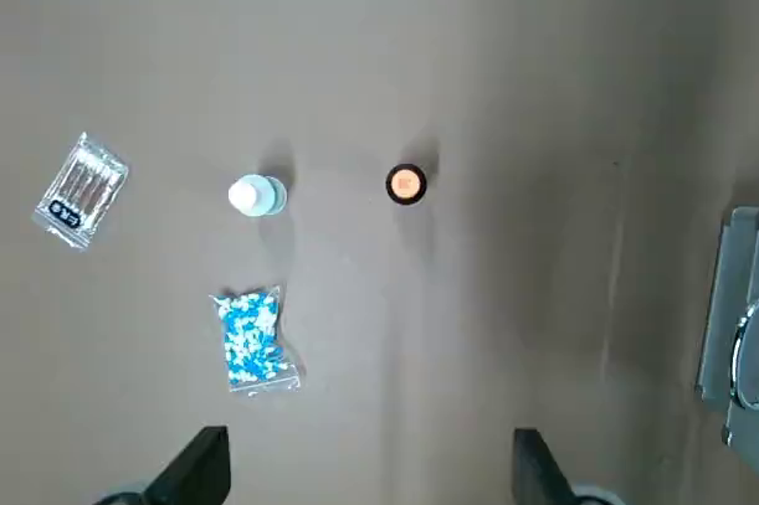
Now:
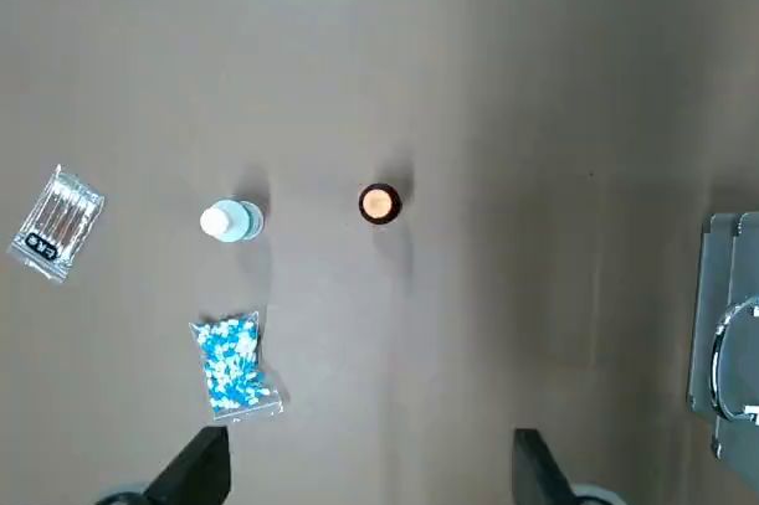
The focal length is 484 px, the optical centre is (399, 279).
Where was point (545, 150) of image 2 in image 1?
[572, 138]
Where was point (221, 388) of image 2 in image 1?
[239, 361]
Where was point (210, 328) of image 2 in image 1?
[231, 301]
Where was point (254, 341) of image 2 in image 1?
[273, 316]
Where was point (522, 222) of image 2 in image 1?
[545, 209]
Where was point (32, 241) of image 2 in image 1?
[56, 208]
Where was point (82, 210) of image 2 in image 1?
[106, 179]
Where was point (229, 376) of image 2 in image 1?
[247, 349]
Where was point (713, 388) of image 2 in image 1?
[732, 379]
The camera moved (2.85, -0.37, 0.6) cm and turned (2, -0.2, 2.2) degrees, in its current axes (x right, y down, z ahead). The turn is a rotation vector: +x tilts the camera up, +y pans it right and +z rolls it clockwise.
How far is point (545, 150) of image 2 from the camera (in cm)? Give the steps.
Same point in image 1: (572, 138)
Lens distortion: small
With the camera's turn undone = (572, 138) rotated by (-2, 0.2, -2.2) degrees = (567, 150)
Parallax in x = 567 − 545 = 22 px
Pixels from centre = 567 − 399 = 168 px
Depth = (focal length × move right − pixels from centre × move ahead) / parallax = (484 × 2.85 − 168 × 0.6) / 22 = (1379.4 − 100.8) / 22 = 1278.6 / 22 = 58.1 cm
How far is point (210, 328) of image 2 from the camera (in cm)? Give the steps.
Same point in image 1: (231, 301)
Lens distortion: small
With the camera's turn undone = (231, 301) rotated by (-2, 0.2, -2.2) degrees = (234, 324)
Parallax in x = 234 − 210 = 24 px
Pixels from centre = 234 − 399 = -165 px
Depth = (focal length × move right − pixels from centre × move ahead) / parallax = (484 × 2.85 − (-165) × 0.6) / 24 = (1379.4 − (-99)) / 24 = 1478.4 / 24 = 61.6 cm
